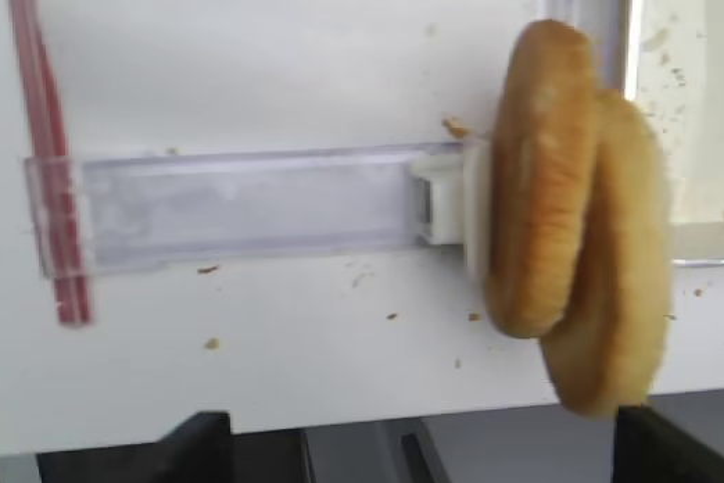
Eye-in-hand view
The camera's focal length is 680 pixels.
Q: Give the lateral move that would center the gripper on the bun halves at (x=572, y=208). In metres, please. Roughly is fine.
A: 0.03 metres to the right or so.
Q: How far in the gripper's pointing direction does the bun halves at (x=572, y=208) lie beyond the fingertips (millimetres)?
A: Around 49 millimetres forward.
